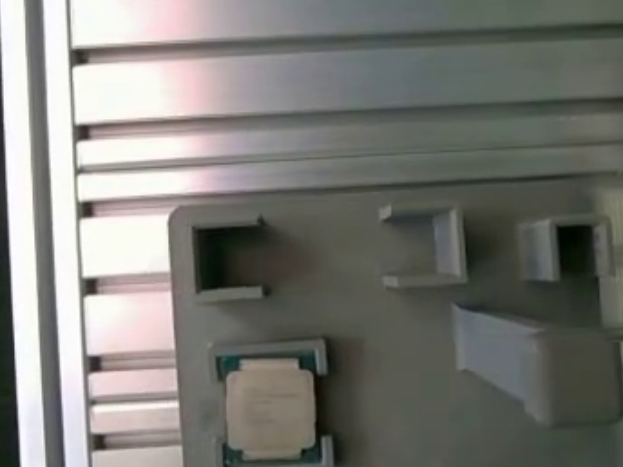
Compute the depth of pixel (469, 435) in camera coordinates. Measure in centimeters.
Relative to the camera, pixel (469, 435) sits at a depth of 36.6 cm.
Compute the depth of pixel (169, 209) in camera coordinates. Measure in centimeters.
Relative to the camera, pixel (169, 209) sits at a depth of 37.2 cm.
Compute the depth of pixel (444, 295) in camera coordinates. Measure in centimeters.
Relative to the camera, pixel (444, 295) sits at a depth of 36.7 cm.
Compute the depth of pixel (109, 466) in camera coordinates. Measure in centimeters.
Relative to the camera, pixel (109, 466) sits at a depth of 36.6 cm.
